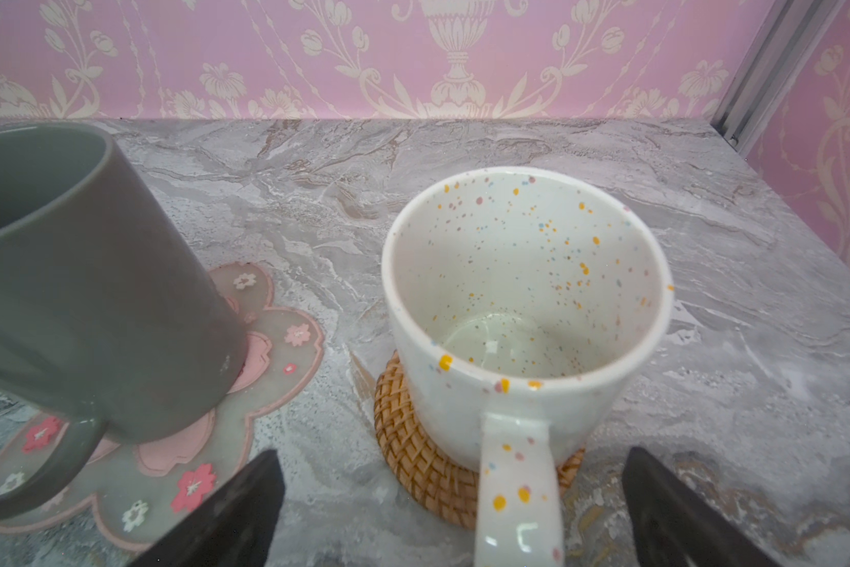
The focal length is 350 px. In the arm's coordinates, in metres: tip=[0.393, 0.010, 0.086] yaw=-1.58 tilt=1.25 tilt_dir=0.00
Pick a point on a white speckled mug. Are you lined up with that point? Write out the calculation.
White speckled mug: pixel (527, 281)
Going straight down, the gripper lands at: (449, 530)
Offset right in the image ≈ 0.041 m
Offset up in the image ≈ 0.090 m
Image right, in the arm's axes = (cos(yaw), sin(yaw)) = (cos(-1.58), sin(-1.58)) = (-0.009, -1.000)
Image up, in the arm's axes = (-sin(yaw), cos(yaw)) = (1.000, -0.009)
Move = offset right × image right + offset up × image up = 0.041 × (-0.009, -1.000) + 0.090 × (1.000, -0.009) = (0.090, -0.042) m
New position = tip + move = (0.393, 0.010) + (0.090, -0.042) = (0.483, -0.032) m
Length of the move = √(0.090² + (-0.042)²) = 0.099 m
Lined up (within 0.02 m)? 0.099 ≥ 0.02, so no
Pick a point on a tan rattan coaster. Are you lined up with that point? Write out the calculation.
Tan rattan coaster: pixel (442, 485)
Going straight down, the gripper lands at: (449, 530)
Offset right in the image ≈ -0.003 m
Offset up in the image ≈ 0.015 m
Image right, in the arm's axes = (cos(yaw), sin(yaw)) = (cos(-1.58), sin(-1.58)) = (-0.009, -1.000)
Image up, in the arm's axes = (-sin(yaw), cos(yaw)) = (1.000, -0.009)
Move = offset right × image right + offset up × image up = -0.003 × (-0.009, -1.000) + 0.015 × (1.000, -0.009) = (0.015, 0.003) m
New position = tip + move = (0.393, 0.010) + (0.015, 0.003) = (0.408, 0.013) m
Length of the move = √(0.015² + 0.003²) = 0.015 m
Lined up (within 0.02 m)? 0.015 < 0.02, so yes
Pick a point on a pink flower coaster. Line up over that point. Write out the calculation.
Pink flower coaster: pixel (144, 485)
Going straight down, the gripper lands at: (449, 530)
Offset right in the image ≈ -0.139 m
Offset up in the image ≈ 0.018 m
Image right, in the arm's axes = (cos(yaw), sin(yaw)) = (cos(-1.58), sin(-1.58)) = (-0.009, -1.000)
Image up, in the arm's axes = (-sin(yaw), cos(yaw)) = (1.000, -0.009)
Move = offset right × image right + offset up × image up = -0.139 × (-0.009, -1.000) + 0.018 × (1.000, -0.009) = (0.019, 0.139) m
New position = tip + move = (0.393, 0.010) + (0.019, 0.139) = (0.412, 0.149) m
Length of the move = √(0.019² + 0.139²) = 0.140 m
Lined up before the move (within 0.02 m)? 0.140 ≥ 0.02, so no
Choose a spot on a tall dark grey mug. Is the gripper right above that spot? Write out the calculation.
Tall dark grey mug: pixel (96, 324)
Going straight down, the gripper lands at: (449, 530)
Offset right in the image ≈ -0.122 m
Offset up in the image ≈ 0.044 m
Image right, in the arm's axes = (cos(yaw), sin(yaw)) = (cos(-1.58), sin(-1.58)) = (-0.009, -1.000)
Image up, in the arm's axes = (-sin(yaw), cos(yaw)) = (1.000, -0.009)
Move = offset right × image right + offset up × image up = -0.122 × (-0.009, -1.000) + 0.044 × (1.000, -0.009) = (0.045, 0.122) m
New position = tip + move = (0.393, 0.010) + (0.045, 0.122) = (0.438, 0.132) m
Length of the move = √(0.045² + 0.122²) = 0.130 m
Lined up (within 0.02 m)? 0.130 ≥ 0.02, so no
